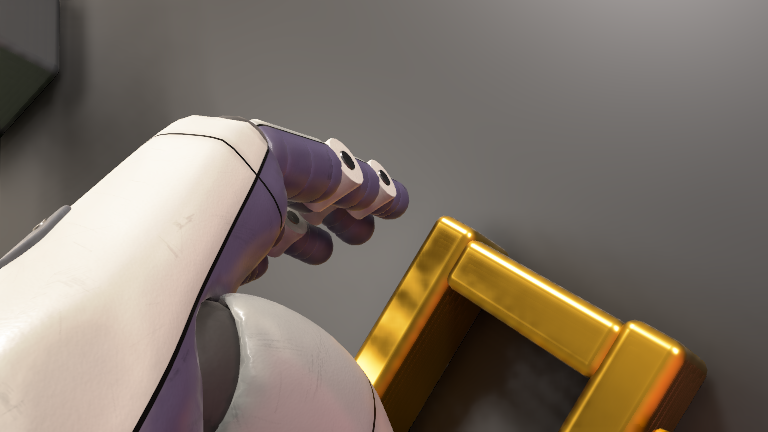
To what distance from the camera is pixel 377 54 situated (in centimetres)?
31.2

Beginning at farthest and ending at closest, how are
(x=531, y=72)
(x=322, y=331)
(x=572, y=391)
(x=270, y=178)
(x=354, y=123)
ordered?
1. (x=354, y=123)
2. (x=531, y=72)
3. (x=572, y=391)
4. (x=270, y=178)
5. (x=322, y=331)

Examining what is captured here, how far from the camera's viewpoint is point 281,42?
0.37 metres

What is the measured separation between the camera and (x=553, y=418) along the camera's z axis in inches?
7.90

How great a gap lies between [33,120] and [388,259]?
43.3cm

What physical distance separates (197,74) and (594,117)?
0.892 feet

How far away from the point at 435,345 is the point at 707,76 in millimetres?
125

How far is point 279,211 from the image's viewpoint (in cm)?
12.9

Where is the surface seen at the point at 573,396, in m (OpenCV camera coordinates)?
(0.059, 0.056, 0.199)

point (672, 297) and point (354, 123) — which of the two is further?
point (354, 123)

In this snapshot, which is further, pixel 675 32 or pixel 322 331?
pixel 675 32

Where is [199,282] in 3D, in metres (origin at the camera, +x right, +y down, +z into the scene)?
(-0.028, 0.010, 0.098)

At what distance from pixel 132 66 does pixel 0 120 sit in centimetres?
18.3

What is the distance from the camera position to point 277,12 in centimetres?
38.0

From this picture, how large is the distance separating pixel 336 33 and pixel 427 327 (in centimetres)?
18.8

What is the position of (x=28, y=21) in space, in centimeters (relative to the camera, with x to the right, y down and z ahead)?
(-30.7, -16.8, 55.7)

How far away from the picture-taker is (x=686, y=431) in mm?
178

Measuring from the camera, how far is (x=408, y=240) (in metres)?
0.26

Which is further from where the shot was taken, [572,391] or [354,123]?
[354,123]

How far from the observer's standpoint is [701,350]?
0.18 m

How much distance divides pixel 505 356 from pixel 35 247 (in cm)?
15.9

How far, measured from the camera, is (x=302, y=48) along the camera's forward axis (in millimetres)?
352

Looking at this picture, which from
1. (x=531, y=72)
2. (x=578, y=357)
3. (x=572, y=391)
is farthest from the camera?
(x=531, y=72)
